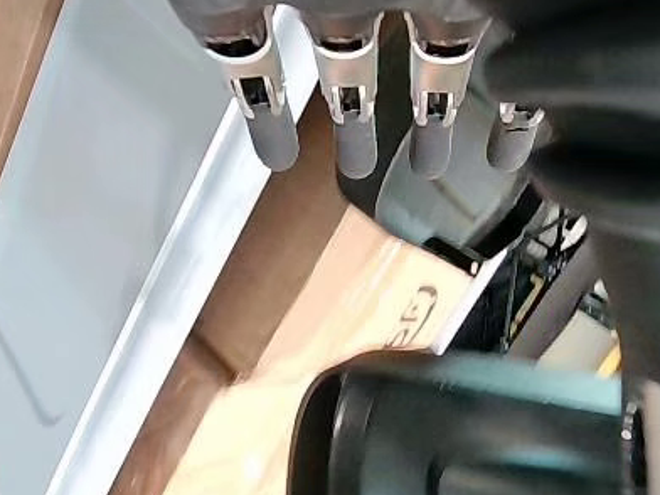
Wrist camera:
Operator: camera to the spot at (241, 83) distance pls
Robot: 0.140 m.
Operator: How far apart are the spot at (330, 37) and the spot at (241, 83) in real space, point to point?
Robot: 0.028 m.
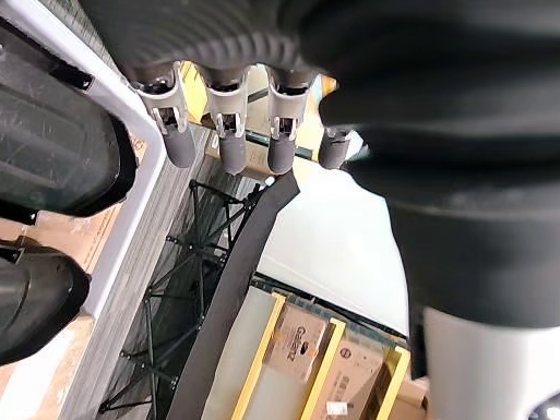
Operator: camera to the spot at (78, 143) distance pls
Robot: 0.328 m.
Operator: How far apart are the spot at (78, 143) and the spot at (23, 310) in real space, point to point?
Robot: 0.183 m.
